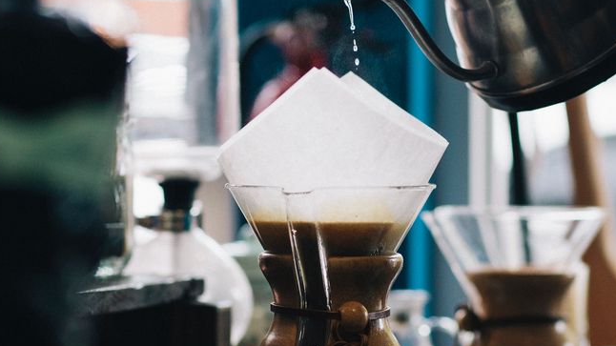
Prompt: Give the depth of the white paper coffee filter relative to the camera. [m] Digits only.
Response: 1.41

